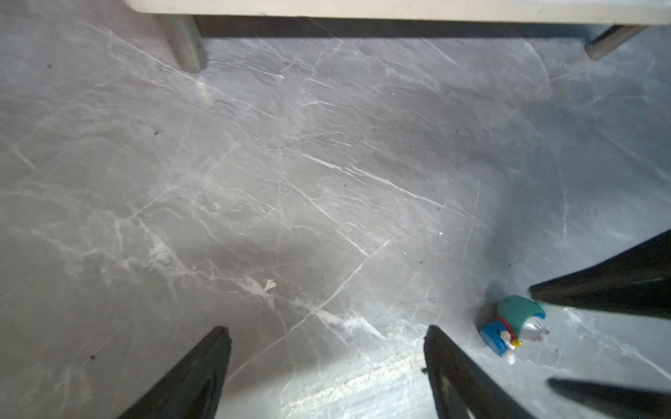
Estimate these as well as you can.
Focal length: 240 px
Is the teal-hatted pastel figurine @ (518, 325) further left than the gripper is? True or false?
False
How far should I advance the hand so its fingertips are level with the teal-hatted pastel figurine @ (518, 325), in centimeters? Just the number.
5
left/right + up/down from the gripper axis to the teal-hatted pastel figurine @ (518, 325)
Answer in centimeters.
right by 13, down by 5
